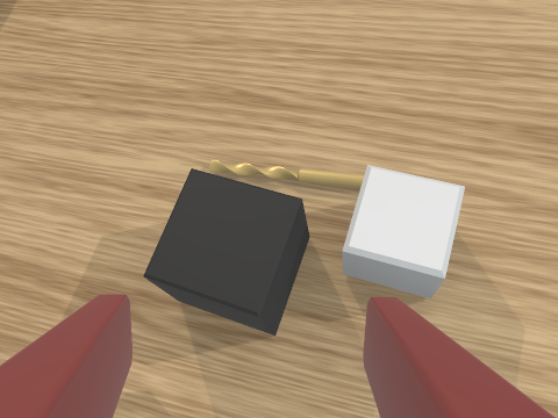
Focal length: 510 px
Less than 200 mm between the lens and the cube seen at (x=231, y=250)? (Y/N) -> Y
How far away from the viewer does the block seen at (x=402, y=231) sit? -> 144 mm
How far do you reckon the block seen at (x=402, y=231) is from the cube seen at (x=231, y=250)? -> 48 mm
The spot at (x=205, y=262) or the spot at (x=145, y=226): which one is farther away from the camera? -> the spot at (x=145, y=226)
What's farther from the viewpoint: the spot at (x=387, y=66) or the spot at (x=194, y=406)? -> the spot at (x=387, y=66)
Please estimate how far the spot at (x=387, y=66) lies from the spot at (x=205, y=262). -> 111 mm
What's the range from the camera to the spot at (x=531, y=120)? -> 183 mm
